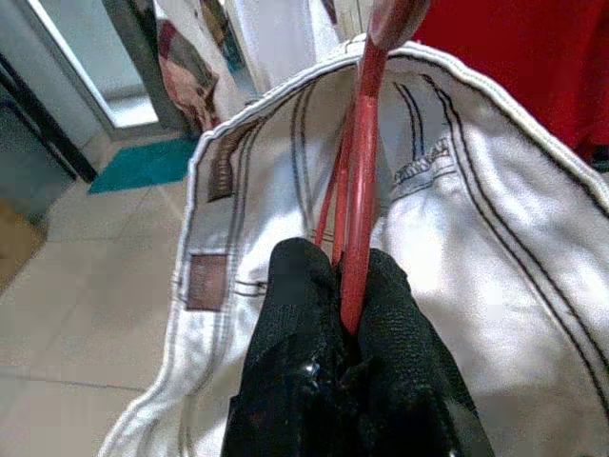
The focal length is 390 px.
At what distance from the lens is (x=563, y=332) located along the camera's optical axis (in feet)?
0.33

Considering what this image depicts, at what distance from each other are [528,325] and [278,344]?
80 mm

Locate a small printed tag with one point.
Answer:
(207,282)

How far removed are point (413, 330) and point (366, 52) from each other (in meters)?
0.05

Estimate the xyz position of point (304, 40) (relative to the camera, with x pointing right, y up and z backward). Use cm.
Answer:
(0.1, 23.6, -49.5)

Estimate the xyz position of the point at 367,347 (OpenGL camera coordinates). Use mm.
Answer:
(10, -20, -63)

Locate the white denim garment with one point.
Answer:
[495,285]

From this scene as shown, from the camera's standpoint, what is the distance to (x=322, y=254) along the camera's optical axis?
0.08 meters

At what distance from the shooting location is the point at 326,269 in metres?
0.08

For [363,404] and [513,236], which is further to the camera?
[513,236]

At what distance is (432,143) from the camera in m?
0.12

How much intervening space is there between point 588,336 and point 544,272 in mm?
18

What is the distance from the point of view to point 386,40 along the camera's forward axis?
0.06 meters

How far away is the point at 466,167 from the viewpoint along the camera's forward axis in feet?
0.38

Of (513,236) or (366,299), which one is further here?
(513,236)

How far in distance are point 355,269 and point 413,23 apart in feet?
0.14

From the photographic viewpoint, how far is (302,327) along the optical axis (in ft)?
0.20

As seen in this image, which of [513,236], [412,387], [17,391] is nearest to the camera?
[412,387]

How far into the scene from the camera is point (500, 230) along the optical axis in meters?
0.11
